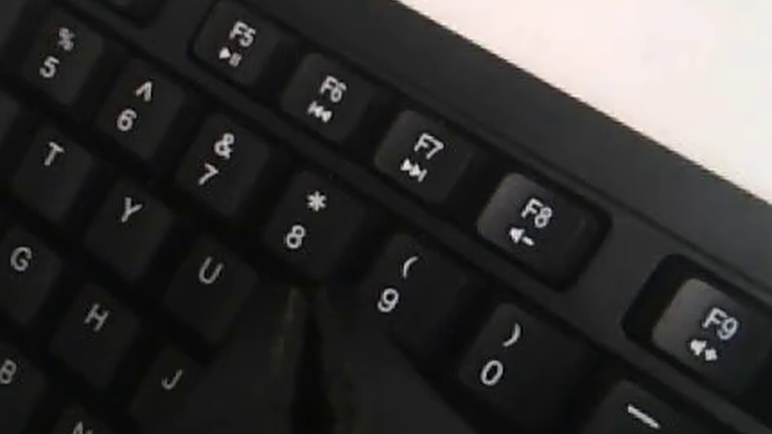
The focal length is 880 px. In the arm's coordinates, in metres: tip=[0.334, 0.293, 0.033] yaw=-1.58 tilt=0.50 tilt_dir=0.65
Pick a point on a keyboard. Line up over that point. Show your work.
Keyboard: pixel (52, 112)
Spot straight below the gripper: (352, 361)
Error right in the picture ≈ -0.060 m
Error up in the picture ≈ 0.041 m
Picture right, in the arm's axes = (cos(yaw), sin(yaw)) = (cos(-1.58), sin(-1.58)) = (-0.009, -1.000)
Picture up, in the arm's axes = (-sin(yaw), cos(yaw)) = (1.000, -0.009)
Move = error right * picture right + error up * picture up = -0.060 * (-0.009, -1.000) + 0.041 * (1.000, -0.009) = (0.042, 0.060) m
Goal = tip + move = (0.334, 0.293) + (0.042, 0.060) = (0.376, 0.353) m
Length of the move = sqrt(0.042^2 + 0.060^2) = 0.073 m
Lined up to begin with (within 0.02 m)? 0.073 >= 0.02, so no
